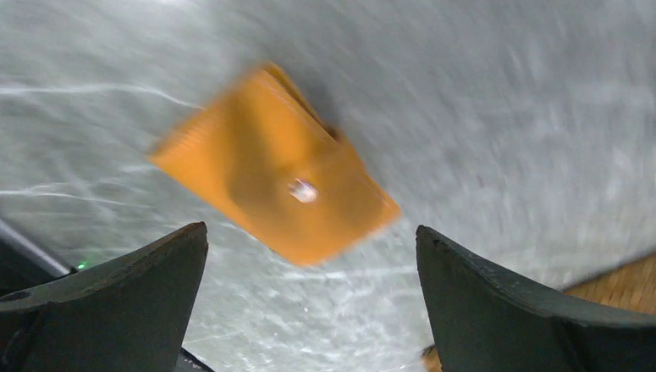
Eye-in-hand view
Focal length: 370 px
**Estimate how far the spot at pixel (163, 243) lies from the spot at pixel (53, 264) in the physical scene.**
17.0 centimetres

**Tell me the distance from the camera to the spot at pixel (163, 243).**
11.5 centimetres

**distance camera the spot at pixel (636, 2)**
15.4 centimetres

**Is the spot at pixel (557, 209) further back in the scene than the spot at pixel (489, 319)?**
yep

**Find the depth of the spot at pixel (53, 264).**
22.8 centimetres

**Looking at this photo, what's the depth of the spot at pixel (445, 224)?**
23.6 centimetres

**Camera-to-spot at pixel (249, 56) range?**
15.4 centimetres

